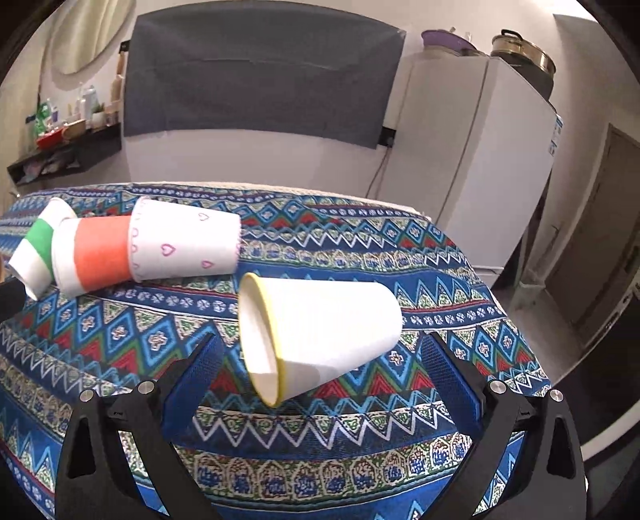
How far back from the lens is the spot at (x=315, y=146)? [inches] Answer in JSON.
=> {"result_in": 37.2}
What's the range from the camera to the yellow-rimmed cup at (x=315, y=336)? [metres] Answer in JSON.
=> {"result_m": 0.112}
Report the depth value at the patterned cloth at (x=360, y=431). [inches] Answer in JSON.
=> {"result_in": 5.0}
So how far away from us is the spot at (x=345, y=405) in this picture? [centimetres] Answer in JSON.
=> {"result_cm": 14.2}
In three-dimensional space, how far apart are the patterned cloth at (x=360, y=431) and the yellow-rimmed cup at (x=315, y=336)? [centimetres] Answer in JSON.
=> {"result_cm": 7.7}
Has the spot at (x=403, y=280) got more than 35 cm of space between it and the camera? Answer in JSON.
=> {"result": false}
